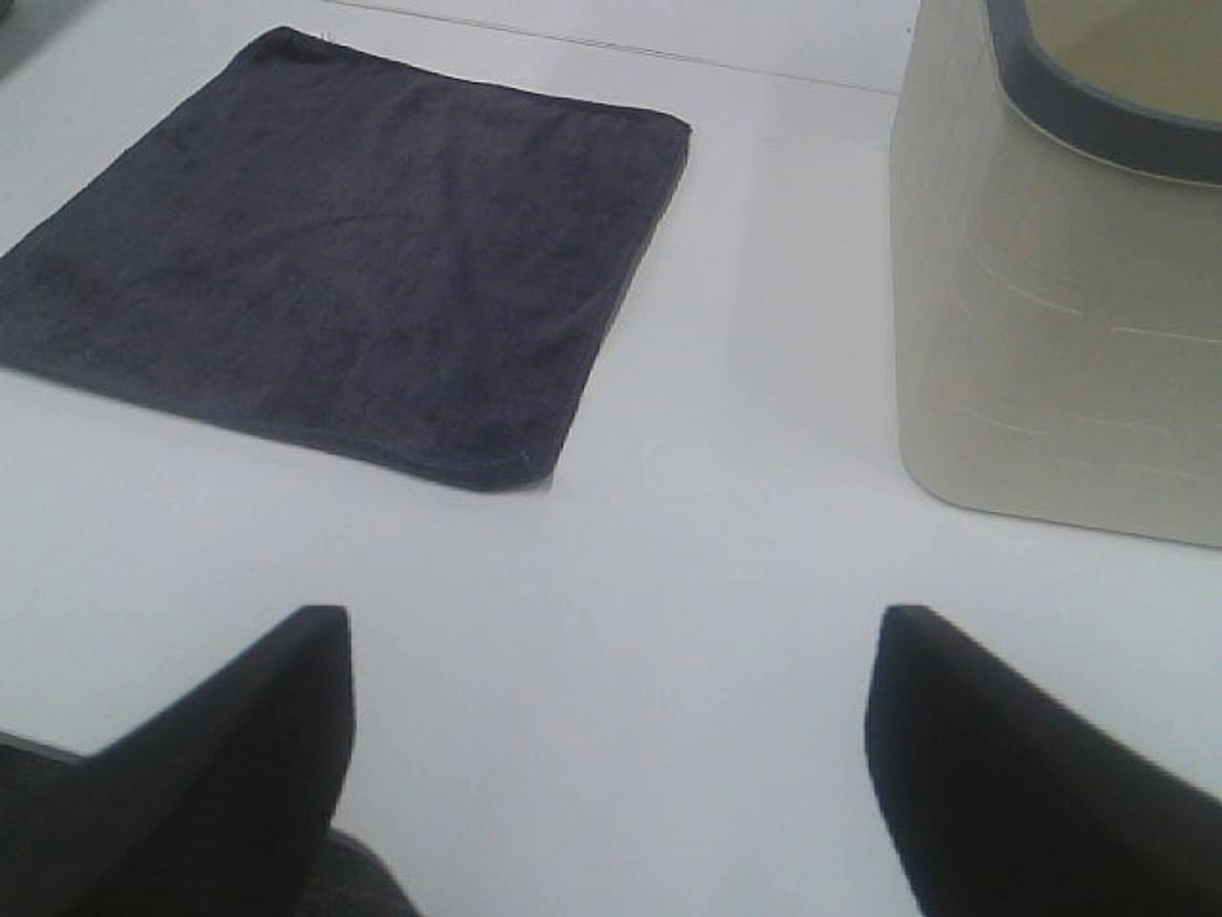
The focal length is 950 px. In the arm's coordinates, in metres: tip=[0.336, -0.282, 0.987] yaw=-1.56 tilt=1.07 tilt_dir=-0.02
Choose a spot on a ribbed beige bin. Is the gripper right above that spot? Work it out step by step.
Ribbed beige bin: at (1058, 363)
Going straight down, the gripper lands: below the image
Offset right in the image ≈ 0.177 m
Offset up in the image ≈ 0.192 m
Image right, in the arm's axes = (cos(yaw), sin(yaw)) = (cos(-1.56), sin(-1.56)) = (0.011, -1.000)
Image up, in the arm's axes = (-sin(yaw), cos(yaw)) = (1.000, 0.011)
Move = offset right * image right + offset up * image up = 0.177 * (0.011, -1.000) + 0.192 * (1.000, 0.011) = (0.194, -0.175) m
Target = tip + move = (0.336, -0.282) + (0.194, -0.175) = (0.530, -0.457) m
Length of the move = sqrt(0.194^2 + (-0.175)^2) = 0.261 m
Lined up (within 0.02 m)? 0.261 >= 0.02, so no
